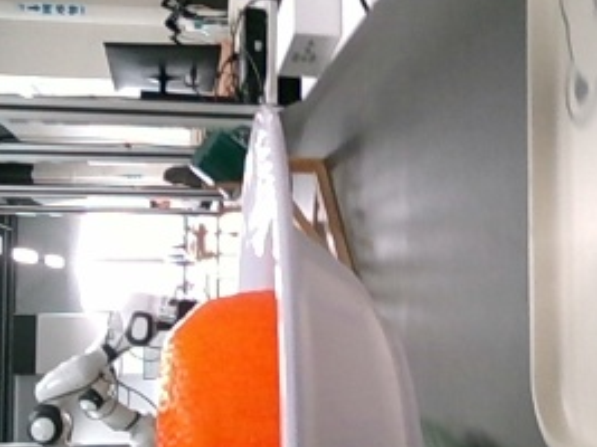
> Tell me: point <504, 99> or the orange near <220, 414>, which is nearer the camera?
The orange near <220, 414>, it seems.
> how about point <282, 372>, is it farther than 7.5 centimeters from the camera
yes
